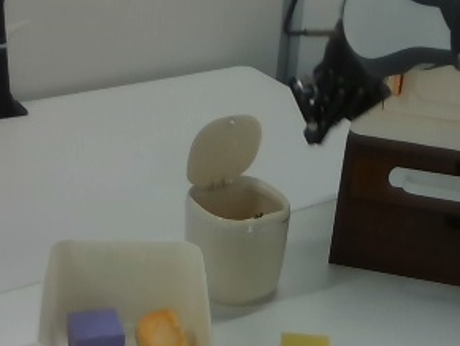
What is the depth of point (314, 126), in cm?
111.2
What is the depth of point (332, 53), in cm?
102.7
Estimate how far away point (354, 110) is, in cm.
109.5
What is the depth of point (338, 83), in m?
1.05
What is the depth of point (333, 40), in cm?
102.5
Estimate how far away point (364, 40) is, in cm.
84.1
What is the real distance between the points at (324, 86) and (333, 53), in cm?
4.0
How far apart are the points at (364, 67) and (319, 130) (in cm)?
12.3
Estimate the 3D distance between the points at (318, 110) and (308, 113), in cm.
3.7
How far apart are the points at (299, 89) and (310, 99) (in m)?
0.02
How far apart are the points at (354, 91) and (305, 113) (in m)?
0.06
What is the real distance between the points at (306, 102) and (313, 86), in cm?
1.9
